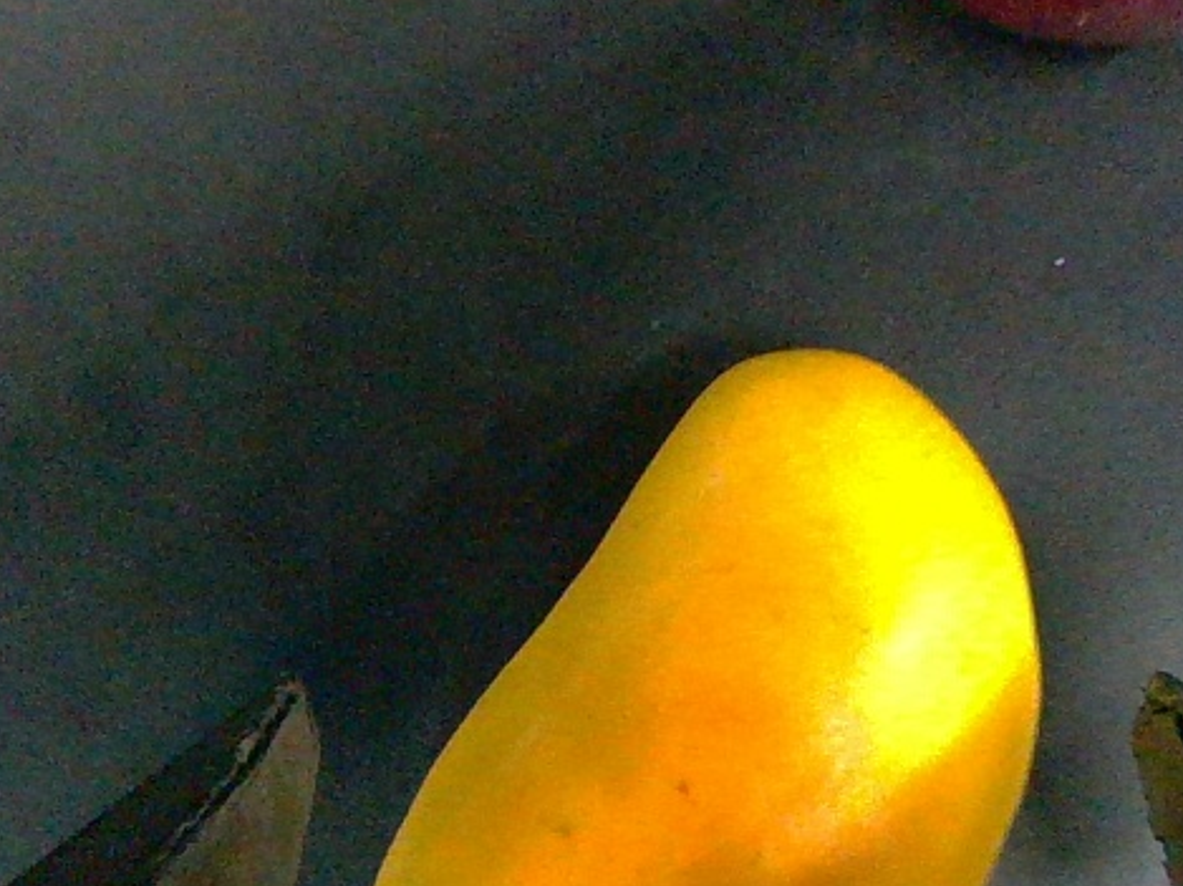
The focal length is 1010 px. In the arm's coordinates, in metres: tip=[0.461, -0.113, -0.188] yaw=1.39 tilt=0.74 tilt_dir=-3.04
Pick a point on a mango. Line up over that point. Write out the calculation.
Mango: pixel (705, 839)
Where the gripper would land: (697, 699)
Error right in the picture ≈ 0.001 m
Error up in the picture ≈ -0.013 m
Picture right, in the arm's axes = (cos(yaw), sin(yaw)) = (cos(1.39), sin(1.39)) = (0.180, 0.984)
Picture up, in the arm's axes = (-sin(yaw), cos(yaw)) = (-0.984, 0.180)
Move = error right × picture right + error up × picture up = 0.001 × (0.180, 0.984) + (-0.013) × (-0.984, 0.180) = (0.013, -0.001) m
Goal = tip + move = (0.461, -0.113) + (0.013, -0.001) = (0.474, -0.114) m
Length of the move = √(0.013² + (-0.001)²) = 0.013 m
Lined up before moving (within 0.02 m)? 0.013 < 0.02, so yes
